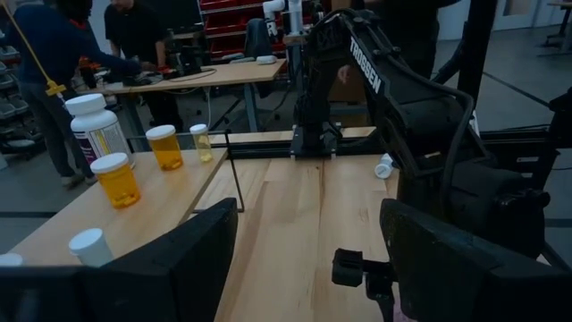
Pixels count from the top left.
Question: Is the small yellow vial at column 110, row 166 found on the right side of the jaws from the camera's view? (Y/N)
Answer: N

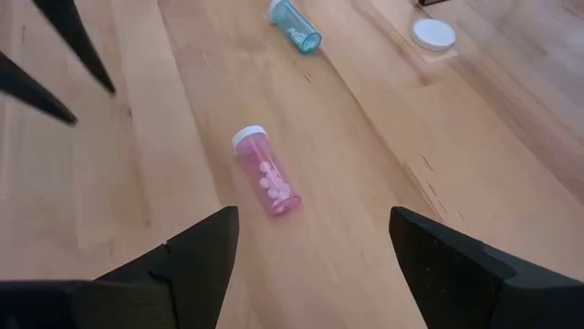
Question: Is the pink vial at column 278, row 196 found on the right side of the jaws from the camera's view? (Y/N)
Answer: N

